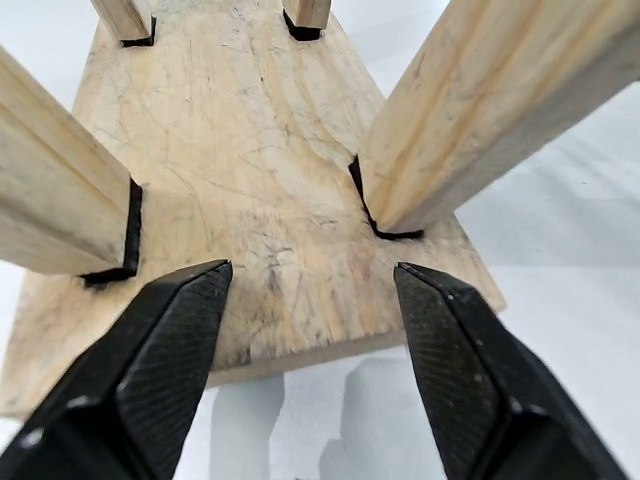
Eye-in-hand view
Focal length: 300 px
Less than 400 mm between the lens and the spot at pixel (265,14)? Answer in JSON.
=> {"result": true}
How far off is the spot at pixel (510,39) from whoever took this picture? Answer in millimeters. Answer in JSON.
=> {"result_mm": 62}
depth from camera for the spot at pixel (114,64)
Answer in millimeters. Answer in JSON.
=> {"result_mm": 154}
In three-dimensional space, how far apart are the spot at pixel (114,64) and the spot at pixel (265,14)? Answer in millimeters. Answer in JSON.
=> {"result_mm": 97}
